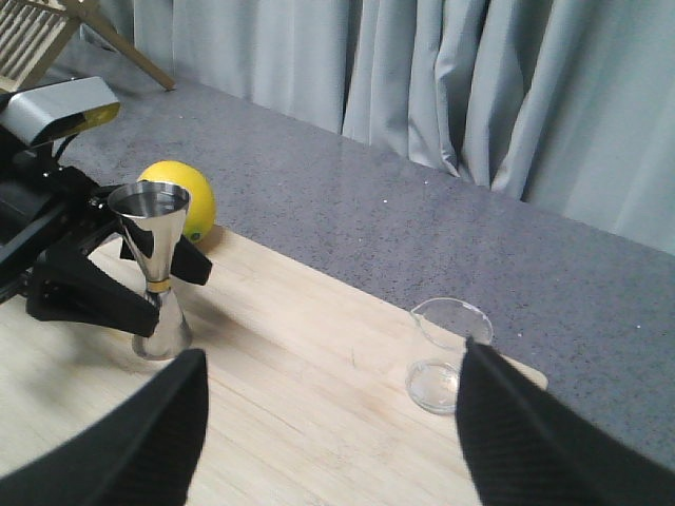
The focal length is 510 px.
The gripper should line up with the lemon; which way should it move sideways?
left
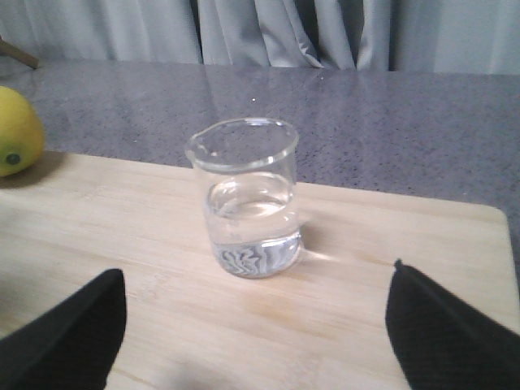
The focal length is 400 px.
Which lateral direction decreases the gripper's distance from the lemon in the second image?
left
